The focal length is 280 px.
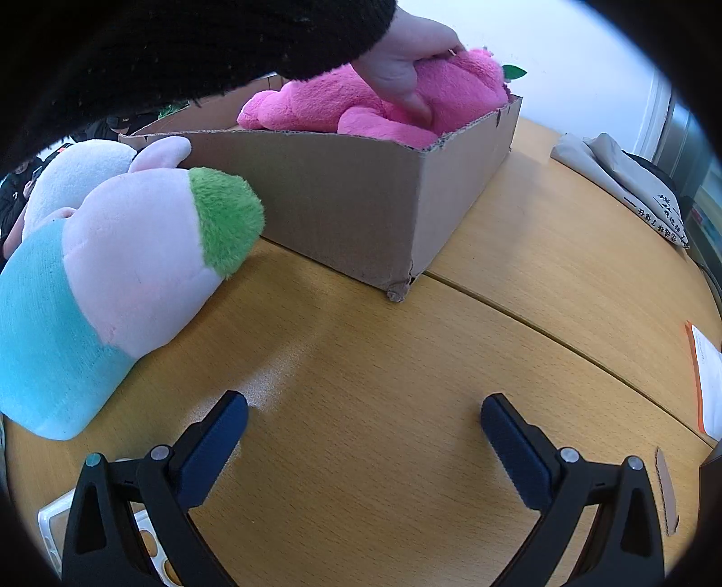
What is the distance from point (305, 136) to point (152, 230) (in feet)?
0.26

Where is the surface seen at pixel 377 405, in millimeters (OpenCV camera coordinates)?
(7, 41, 117)

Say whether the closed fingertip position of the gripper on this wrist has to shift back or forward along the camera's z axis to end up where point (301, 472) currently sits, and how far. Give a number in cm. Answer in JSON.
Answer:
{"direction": "back", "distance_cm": 3.0}

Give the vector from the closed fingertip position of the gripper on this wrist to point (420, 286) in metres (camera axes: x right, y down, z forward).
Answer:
(0.033, -0.051, 0.029)

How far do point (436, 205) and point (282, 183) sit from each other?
0.259ft

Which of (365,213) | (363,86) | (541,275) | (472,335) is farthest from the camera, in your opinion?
(363,86)

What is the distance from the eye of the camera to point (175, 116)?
27.7 cm

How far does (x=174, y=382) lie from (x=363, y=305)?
0.11m

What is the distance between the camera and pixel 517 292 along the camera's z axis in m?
0.15

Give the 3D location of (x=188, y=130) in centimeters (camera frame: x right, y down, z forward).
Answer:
(-27.6, -29.1, 31.0)

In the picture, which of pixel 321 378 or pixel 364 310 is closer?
pixel 321 378

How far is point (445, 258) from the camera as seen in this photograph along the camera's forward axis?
172 mm

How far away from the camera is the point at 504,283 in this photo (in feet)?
0.53

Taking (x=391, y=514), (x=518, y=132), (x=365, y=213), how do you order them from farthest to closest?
(x=518, y=132)
(x=365, y=213)
(x=391, y=514)

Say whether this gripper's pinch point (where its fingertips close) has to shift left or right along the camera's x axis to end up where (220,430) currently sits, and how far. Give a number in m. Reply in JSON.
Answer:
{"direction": "left", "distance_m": 0.052}

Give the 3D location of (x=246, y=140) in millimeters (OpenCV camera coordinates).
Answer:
(-61, -91, 118)

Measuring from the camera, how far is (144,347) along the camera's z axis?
0.11m

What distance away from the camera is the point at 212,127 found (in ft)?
1.12

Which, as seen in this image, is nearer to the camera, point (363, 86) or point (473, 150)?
point (473, 150)

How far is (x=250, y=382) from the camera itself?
0.12 m

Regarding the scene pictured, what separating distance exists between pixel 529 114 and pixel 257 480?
937 mm

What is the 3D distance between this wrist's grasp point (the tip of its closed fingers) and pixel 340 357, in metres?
0.02

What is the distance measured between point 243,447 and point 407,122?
0.885ft

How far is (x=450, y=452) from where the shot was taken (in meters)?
0.10

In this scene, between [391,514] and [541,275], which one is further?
[541,275]

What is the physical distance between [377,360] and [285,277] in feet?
0.25

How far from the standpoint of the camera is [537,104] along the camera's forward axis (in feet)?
1.64
